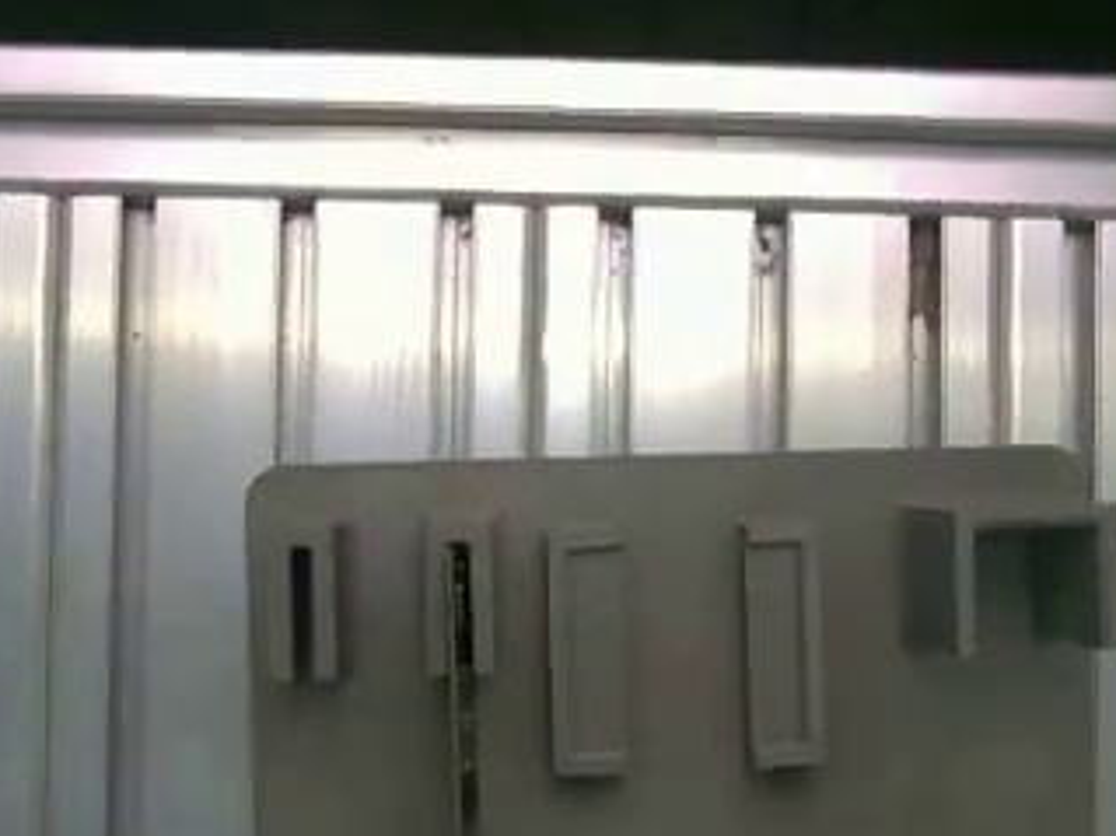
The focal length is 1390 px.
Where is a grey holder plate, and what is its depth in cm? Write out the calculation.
Pixel: (785, 687)
Edge pixels: (259, 809), (1091, 785)
Apparent size = √((1091 − 259)² + (809 − 785)²) = 832 px
True size ≈ 20.5 cm
Distance from the camera = focal length × true size / apparent size = 1390 × 20.5 / 832 = 34.2 cm
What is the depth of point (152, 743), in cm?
34.2
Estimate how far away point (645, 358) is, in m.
0.350
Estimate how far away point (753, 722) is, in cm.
33.0
